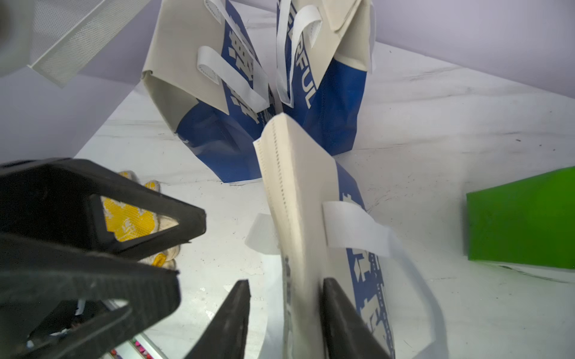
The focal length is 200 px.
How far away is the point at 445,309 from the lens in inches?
11.56

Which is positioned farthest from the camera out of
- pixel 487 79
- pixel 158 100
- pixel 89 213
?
pixel 487 79

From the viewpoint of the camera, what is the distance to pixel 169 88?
197 mm

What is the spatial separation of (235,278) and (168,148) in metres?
0.30

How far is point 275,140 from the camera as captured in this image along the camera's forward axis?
10.8 cm

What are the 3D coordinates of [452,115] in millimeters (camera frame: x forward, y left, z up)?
(388, -325, 109)

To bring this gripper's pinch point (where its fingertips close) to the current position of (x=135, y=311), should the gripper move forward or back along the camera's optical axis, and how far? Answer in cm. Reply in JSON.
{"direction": "back", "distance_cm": 2.6}

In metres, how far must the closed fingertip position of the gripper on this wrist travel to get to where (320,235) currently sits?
0.03

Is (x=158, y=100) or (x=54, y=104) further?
(x=54, y=104)

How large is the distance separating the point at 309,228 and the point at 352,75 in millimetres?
189

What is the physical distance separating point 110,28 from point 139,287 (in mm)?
486

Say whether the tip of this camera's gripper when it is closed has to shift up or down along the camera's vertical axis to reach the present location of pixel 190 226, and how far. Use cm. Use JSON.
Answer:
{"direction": "up", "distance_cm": 2.2}

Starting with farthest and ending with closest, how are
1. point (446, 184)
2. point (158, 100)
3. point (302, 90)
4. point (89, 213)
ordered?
point (446, 184) > point (302, 90) > point (158, 100) > point (89, 213)

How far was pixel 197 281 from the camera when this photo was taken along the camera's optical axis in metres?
0.35

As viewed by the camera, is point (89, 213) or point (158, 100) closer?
point (89, 213)

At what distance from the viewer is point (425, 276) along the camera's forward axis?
30.9cm

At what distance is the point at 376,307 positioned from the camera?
174mm

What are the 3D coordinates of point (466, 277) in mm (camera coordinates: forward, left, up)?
(303, -276, -143)

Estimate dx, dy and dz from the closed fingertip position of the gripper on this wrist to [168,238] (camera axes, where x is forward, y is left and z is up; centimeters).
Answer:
(2.6, 7.0, 1.5)

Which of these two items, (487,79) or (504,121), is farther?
(487,79)

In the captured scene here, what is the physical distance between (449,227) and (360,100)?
0.25 m

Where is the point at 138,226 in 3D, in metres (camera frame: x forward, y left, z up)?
(0.374, 0.271, -0.088)

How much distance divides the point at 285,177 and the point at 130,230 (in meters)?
0.41

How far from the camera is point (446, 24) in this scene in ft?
1.31

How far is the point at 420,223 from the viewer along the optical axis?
33.4cm

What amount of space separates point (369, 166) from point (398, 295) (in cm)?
19.8

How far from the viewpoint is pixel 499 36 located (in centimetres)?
37.2
